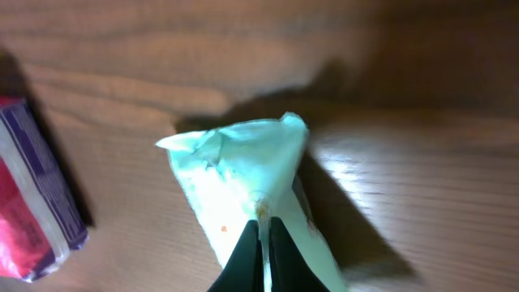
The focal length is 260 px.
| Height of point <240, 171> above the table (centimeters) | 2.6 |
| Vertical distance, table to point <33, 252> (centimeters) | 4.3 |
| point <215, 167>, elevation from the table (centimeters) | 2.3 |
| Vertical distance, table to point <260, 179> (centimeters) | 2.6 |
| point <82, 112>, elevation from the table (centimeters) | 0.0 |
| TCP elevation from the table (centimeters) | 4.2 |
